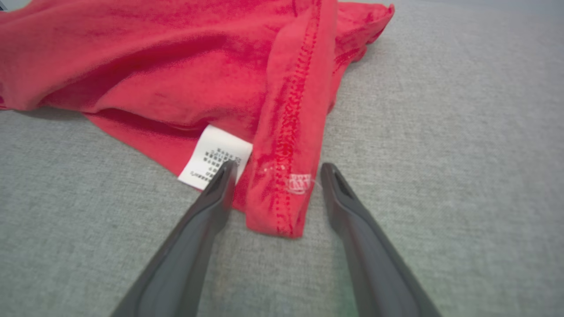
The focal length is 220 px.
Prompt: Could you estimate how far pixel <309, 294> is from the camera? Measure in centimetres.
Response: It's roughly 7.8 cm from the lens.

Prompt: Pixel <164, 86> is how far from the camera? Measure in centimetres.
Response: Estimated at 9.7 cm.

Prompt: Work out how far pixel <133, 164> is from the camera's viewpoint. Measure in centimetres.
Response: It's 10.8 cm away.

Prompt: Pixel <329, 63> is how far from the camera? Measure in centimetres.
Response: Approximately 9.3 cm.

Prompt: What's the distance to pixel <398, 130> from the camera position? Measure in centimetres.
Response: Looks like 11.5 cm.

